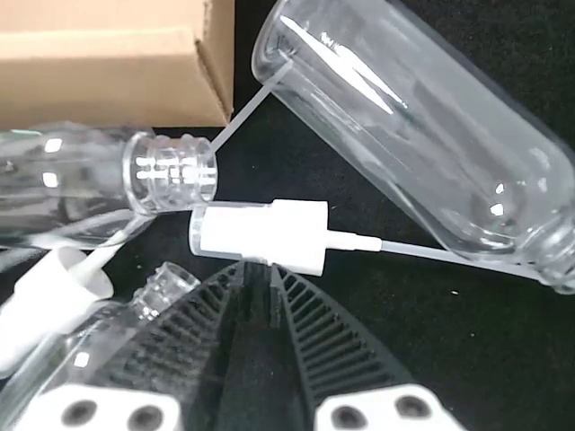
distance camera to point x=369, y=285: 17.2 cm
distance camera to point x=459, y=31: 17.2 cm
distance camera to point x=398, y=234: 16.9 cm
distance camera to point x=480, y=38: 17.1 cm
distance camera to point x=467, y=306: 17.0 cm
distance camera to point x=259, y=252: 13.6 cm
